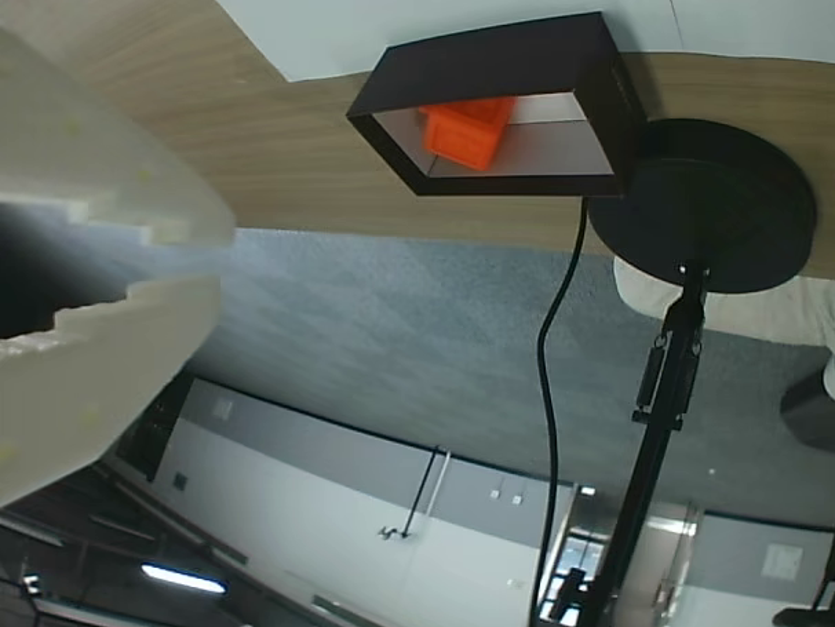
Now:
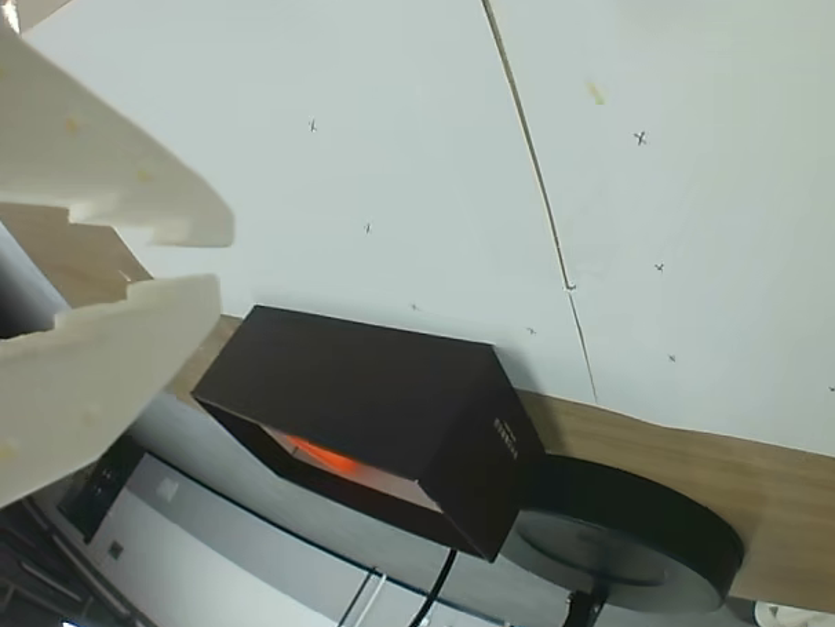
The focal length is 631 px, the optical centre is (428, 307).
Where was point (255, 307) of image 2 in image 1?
[387, 50]
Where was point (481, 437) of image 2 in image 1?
[605, 79]
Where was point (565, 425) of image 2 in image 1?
[661, 79]
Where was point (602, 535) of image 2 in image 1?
[706, 175]
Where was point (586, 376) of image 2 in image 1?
[673, 23]
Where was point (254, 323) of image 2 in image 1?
[388, 60]
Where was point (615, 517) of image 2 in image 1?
[713, 155]
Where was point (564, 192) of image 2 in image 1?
out of view
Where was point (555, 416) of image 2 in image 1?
[653, 73]
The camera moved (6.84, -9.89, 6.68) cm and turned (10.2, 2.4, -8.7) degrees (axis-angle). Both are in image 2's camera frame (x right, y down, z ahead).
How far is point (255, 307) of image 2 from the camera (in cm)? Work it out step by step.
Same point in image 1: (387, 50)
Lens distortion: too large to triangulate
Depth ≈ 32.4 cm
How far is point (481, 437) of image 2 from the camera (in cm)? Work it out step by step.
Same point in image 1: (605, 79)
Lens distortion: too large to triangulate
Depth ≈ 24.2 cm
